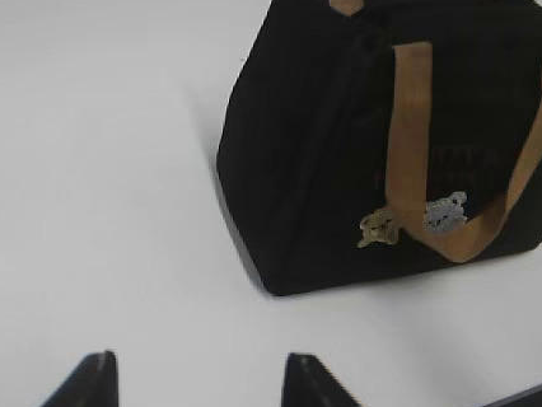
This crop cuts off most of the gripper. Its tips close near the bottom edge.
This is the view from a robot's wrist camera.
fingers-to-bag located at (410, 130) vertical offset, tool frame (m; count up as positive) ... 0.016
the bag located at (410, 130) forward distance from tips along the gripper's pointing direction (m) ... 0.185
the bag located at (410, 130) sideways correction (m; use signs: + is right) ... 0.097
